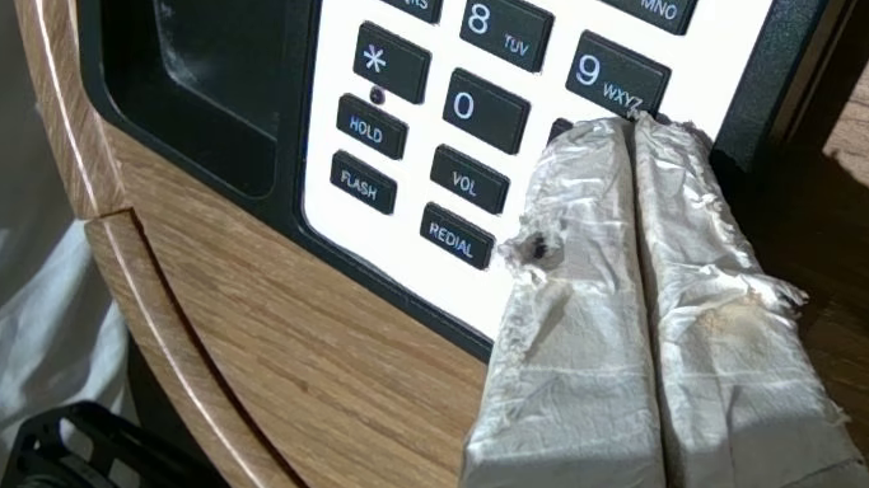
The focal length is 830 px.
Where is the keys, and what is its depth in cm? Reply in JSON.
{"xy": [501, 8], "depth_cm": 12.9}
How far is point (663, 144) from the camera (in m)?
0.12
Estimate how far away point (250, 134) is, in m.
0.17
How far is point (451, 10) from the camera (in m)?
0.13
